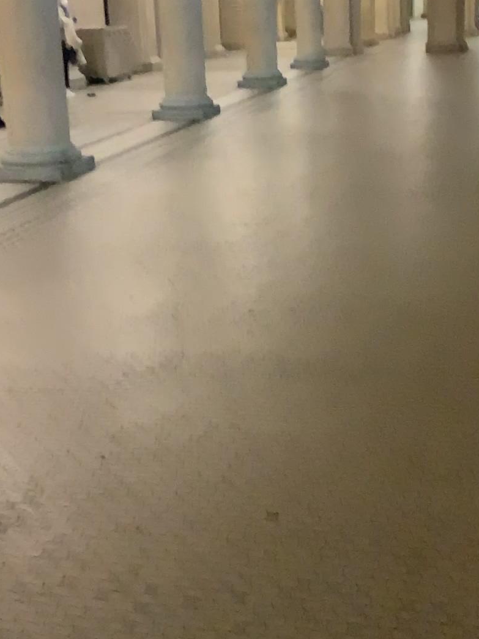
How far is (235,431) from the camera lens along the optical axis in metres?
3.56

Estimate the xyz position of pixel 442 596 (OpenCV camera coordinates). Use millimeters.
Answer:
(519, 705, 2531)

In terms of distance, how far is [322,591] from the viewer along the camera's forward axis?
259 cm

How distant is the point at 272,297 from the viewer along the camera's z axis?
4.97 m

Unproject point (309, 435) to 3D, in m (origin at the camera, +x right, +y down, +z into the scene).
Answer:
(0.25, 0.41, 3.49)

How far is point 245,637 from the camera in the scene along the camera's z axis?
95.7 inches

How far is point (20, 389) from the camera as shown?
4013 millimetres

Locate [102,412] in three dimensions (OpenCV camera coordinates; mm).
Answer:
(-517, 351, 3774)

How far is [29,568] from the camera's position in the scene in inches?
109

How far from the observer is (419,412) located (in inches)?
142

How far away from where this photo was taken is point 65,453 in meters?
3.45

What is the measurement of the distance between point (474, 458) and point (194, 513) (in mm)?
946

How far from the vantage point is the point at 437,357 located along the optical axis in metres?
4.09
